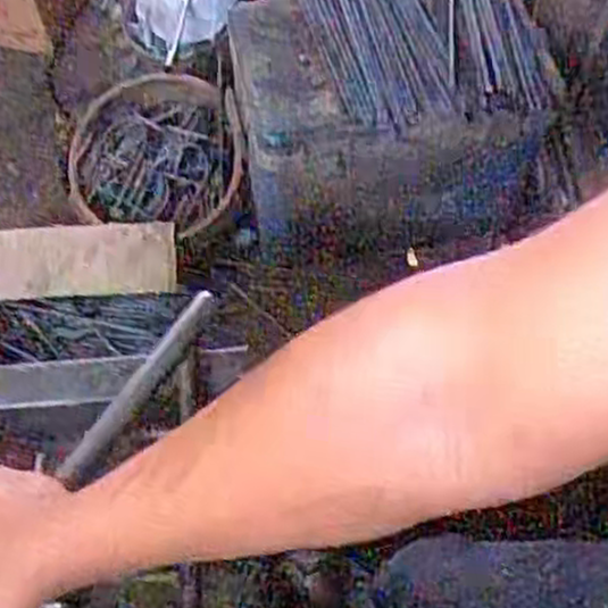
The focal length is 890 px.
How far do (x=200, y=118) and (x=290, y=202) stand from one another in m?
0.220

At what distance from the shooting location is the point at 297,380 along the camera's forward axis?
1.059 feet

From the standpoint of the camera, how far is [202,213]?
156.7 cm

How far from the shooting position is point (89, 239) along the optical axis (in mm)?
1456

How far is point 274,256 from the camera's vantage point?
1.612 metres

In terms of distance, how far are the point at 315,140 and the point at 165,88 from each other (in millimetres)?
361

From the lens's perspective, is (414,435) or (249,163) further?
(249,163)

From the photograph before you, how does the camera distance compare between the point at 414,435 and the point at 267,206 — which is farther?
the point at 267,206

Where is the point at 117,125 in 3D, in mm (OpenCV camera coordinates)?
(-327, -313, 1558)

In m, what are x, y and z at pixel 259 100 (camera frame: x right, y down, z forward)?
(-0.069, -0.315, 1.378)

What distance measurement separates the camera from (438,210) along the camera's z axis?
146.1cm

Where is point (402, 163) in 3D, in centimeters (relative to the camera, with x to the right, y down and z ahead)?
(15.7, -22.4, 141.7)

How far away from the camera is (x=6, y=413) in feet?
2.417

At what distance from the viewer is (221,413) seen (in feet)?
1.131

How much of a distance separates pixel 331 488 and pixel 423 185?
1.136m

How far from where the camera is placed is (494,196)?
4.828 feet

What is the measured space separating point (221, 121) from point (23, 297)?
17.44 inches

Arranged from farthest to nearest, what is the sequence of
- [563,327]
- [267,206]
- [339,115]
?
1. [267,206]
2. [339,115]
3. [563,327]

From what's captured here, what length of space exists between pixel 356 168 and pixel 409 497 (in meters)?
1.128

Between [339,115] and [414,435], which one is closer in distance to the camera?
[414,435]

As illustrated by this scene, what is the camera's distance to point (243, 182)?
1.539 metres

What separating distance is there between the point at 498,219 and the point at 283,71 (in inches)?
17.54

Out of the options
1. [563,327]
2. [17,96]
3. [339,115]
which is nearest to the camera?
[563,327]
